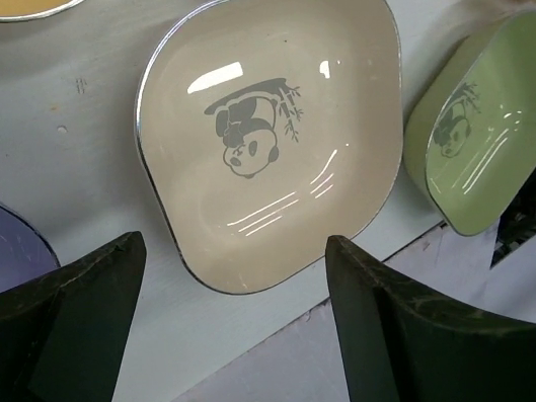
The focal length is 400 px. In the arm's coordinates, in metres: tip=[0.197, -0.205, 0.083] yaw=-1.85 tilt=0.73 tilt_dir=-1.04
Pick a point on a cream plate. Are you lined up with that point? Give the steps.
Cream plate: pixel (265, 125)
Where the gripper would land if lowered vertically: (168, 189)
Error right in the picture ≈ 0.058 m
Error up in the picture ≈ 0.027 m
Picture right, in the arm's axes = (cos(yaw), sin(yaw)) = (cos(-1.85), sin(-1.85)) = (-0.276, -0.961)
Picture up, in the arm's axes = (-sin(yaw), cos(yaw)) = (0.961, -0.276)
Move = error right × picture right + error up × picture up = 0.058 × (-0.276, -0.961) + 0.027 × (0.961, -0.276) = (0.010, -0.063) m
Goal = tip + move = (0.197, -0.205) + (0.010, -0.063) = (0.207, -0.268) m
Length of the move = √(0.010² + (-0.063)²) = 0.064 m
Lined up (within 0.02 m)? 0.064 ≥ 0.02, so no
